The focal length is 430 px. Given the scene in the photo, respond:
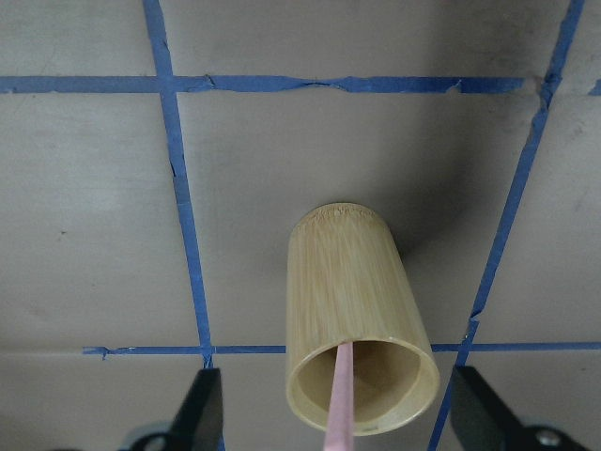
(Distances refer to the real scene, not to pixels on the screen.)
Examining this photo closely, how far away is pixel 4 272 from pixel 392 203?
30.7cm

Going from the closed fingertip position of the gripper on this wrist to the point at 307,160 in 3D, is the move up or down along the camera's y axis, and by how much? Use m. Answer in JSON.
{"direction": "up", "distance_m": 0.102}

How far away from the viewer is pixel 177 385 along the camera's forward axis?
42.0cm

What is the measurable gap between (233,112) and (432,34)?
127mm

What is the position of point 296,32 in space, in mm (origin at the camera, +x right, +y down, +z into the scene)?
(-6, -109, 249)

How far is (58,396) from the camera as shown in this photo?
0.427 meters

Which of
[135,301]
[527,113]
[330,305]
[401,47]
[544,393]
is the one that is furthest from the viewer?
[544,393]

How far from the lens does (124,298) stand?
35.7cm

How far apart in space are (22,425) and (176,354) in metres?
0.210

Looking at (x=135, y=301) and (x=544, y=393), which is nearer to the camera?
(x=135, y=301)

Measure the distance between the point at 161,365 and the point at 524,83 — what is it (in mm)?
373

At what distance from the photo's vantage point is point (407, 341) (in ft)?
0.684

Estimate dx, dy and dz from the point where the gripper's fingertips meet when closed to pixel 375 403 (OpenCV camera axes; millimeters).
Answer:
(31, 48, 100)

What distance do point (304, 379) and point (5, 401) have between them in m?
0.362

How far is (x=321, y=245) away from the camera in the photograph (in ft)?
0.897

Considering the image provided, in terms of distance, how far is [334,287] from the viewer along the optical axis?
238 millimetres

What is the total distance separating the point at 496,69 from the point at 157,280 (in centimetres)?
28.6

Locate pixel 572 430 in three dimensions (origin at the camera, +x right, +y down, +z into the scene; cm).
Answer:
(29.6, 23.1, 47.9)

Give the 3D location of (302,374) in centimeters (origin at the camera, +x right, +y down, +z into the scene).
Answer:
(-0.2, 8.7, 24.8)

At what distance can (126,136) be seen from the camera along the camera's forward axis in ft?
0.922

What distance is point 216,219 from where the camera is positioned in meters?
0.317

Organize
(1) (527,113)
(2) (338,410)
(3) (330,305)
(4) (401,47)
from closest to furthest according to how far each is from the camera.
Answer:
(2) (338,410) < (3) (330,305) < (4) (401,47) < (1) (527,113)

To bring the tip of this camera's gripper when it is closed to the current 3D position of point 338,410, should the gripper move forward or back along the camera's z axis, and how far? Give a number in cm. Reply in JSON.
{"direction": "back", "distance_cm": 2.0}

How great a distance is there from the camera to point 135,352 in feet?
1.292

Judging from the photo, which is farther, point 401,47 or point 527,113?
point 527,113

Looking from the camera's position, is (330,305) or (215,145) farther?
(215,145)

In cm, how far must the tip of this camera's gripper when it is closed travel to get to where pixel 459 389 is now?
4.4
